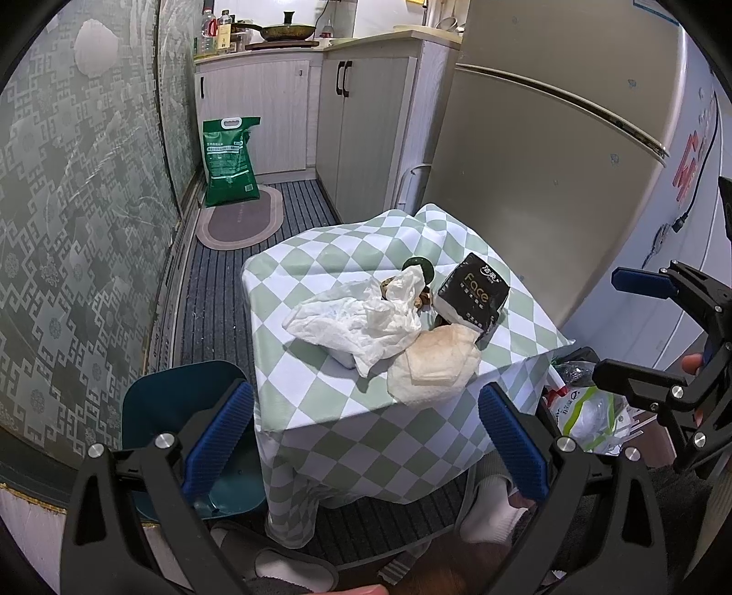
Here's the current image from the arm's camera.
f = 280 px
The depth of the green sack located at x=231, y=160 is 105.2 centimetres.
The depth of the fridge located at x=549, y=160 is 27.0 centimetres.
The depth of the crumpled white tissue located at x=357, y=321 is 20.9 centimetres.
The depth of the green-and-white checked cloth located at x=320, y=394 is 18.7 centimetres.
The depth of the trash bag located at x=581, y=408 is 41.4 centimetres.
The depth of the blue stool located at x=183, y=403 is 38.1 centimetres.
